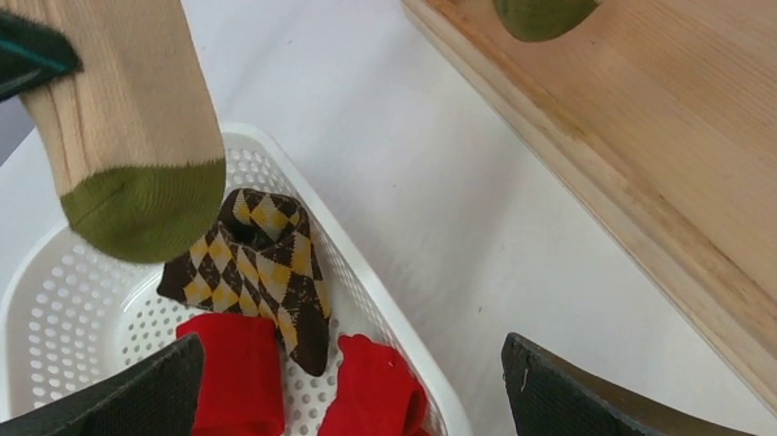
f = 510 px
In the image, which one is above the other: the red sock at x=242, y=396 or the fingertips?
the fingertips
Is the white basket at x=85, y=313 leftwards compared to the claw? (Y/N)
Y
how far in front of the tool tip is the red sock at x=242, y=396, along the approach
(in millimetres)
66 millimetres
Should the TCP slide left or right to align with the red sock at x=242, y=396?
left
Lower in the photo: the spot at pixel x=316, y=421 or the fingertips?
the spot at pixel x=316, y=421
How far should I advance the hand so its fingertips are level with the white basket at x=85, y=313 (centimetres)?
16.7 centimetres
